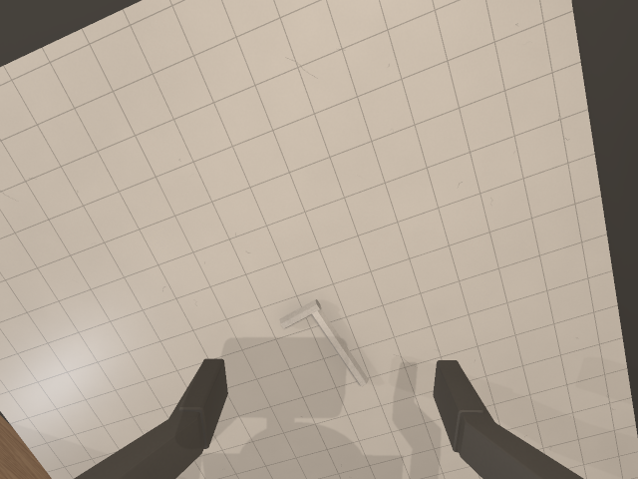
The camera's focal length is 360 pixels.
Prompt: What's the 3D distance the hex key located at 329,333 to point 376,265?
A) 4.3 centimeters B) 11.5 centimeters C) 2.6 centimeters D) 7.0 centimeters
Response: A)

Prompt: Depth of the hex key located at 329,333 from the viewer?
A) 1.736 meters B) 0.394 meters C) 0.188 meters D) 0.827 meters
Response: C)

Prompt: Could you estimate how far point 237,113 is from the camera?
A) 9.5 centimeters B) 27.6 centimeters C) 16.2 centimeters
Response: C)

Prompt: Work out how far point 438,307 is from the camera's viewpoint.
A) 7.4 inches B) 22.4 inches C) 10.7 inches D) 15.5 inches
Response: A)

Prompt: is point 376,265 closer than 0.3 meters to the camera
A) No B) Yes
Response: B)

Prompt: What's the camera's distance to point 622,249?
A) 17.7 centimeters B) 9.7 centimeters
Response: A)

